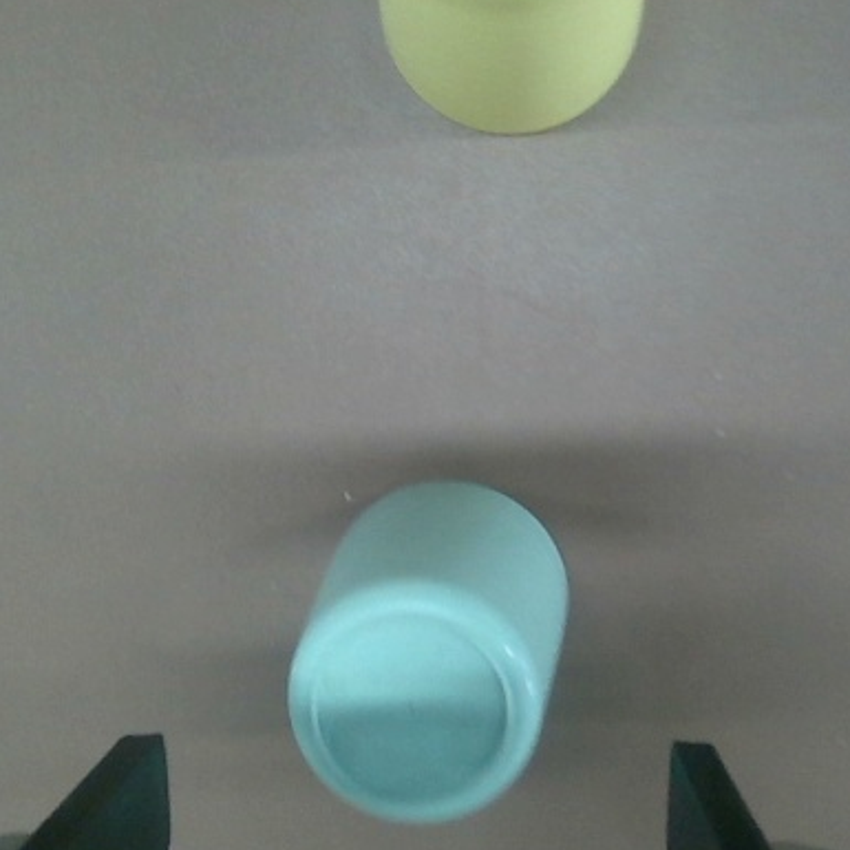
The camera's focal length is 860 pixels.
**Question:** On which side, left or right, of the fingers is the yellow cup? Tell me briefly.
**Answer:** The yellow cup? right.

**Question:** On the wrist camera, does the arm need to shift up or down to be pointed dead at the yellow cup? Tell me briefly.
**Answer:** The gripper should go up.

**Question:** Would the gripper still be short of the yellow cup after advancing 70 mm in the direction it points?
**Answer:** No

